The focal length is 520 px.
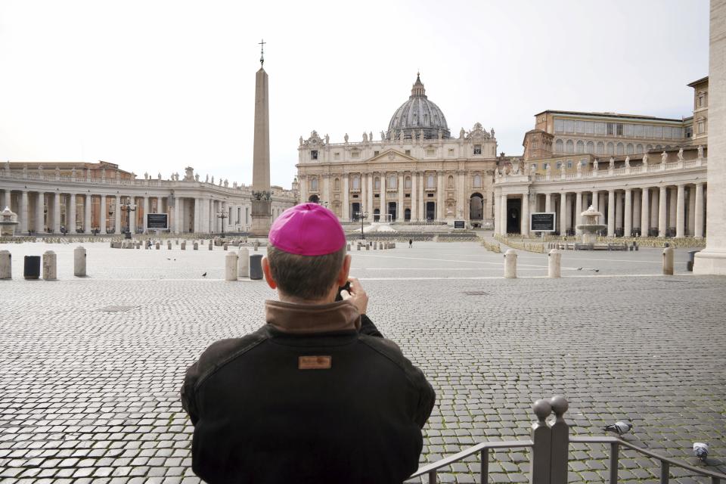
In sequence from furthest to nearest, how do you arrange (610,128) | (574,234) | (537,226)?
1. (610,128)
2. (574,234)
3. (537,226)

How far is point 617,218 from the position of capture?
62.2 metres

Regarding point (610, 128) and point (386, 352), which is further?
point (610, 128)

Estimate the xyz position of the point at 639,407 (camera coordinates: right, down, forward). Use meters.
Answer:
(2.59, 1.55, 4.86)

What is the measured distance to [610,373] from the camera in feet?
19.6

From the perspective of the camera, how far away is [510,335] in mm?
7875

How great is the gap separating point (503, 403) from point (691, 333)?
4832 millimetres

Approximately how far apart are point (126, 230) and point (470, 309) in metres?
55.5

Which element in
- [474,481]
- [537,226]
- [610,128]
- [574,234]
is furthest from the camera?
[610,128]

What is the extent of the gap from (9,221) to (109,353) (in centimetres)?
4856

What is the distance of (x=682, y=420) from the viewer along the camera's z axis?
4566 mm

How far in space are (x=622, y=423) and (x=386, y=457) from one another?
3.25 m

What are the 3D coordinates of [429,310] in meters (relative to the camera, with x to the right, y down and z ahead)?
(1.29, 1.34, 10.13)

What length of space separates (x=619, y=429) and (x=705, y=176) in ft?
157

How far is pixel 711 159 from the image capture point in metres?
16.6

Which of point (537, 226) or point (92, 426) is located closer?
point (92, 426)

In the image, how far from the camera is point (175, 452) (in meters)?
3.91

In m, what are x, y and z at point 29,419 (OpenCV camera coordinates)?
(-2.88, 1.53, 4.47)

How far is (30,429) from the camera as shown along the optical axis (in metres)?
4.27

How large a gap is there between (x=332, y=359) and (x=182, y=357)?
17.6 feet

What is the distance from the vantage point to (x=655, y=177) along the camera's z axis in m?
48.9

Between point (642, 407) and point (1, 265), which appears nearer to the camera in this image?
point (642, 407)

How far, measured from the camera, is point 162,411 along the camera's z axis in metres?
4.71
